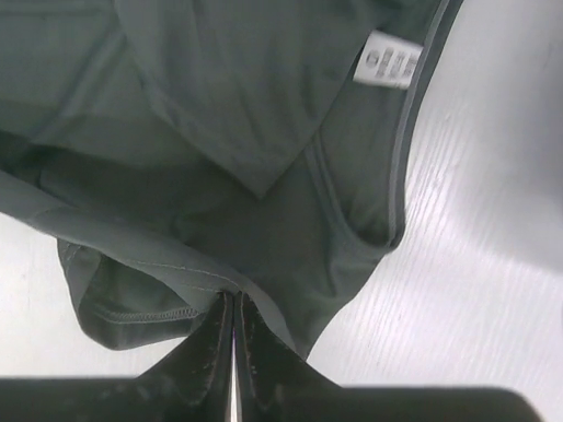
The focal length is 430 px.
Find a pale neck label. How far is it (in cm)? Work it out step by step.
Pixel: (388, 65)
Edge pixels: (362, 54), (414, 72)
Apparent size = √((414 − 362)² + (72 − 54)²) = 55 px
Actual size ≈ 3.1 cm
Depth = focal length × actual size ÷ apparent size = 430 × 3.1 ÷ 55 = 24.2 cm
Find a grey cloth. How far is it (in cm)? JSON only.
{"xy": [193, 139], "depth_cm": 27.7}
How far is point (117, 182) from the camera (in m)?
0.304
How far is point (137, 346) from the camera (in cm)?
33.3
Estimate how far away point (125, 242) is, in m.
0.247
